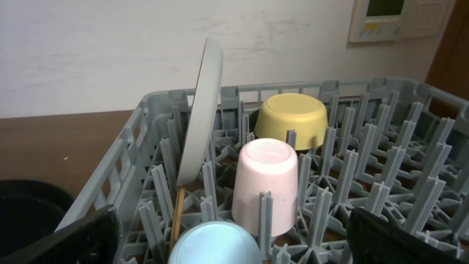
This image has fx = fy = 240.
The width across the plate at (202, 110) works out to 0.023 m.
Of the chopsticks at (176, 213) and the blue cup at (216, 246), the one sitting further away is the chopsticks.
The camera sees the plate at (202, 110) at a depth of 0.229 m.
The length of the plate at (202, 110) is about 0.154 m.
